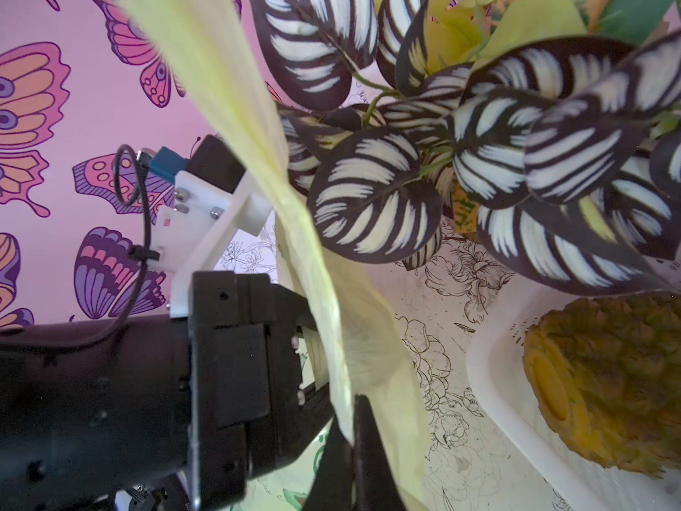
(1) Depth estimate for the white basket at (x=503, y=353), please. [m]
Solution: 0.204 metres
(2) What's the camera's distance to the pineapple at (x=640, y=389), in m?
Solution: 0.145 metres
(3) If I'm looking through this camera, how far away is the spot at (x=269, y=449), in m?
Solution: 0.107 metres
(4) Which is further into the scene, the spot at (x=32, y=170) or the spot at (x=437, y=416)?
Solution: The spot at (x=32, y=170)
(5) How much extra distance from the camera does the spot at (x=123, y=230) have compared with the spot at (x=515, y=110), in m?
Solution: 0.385 metres
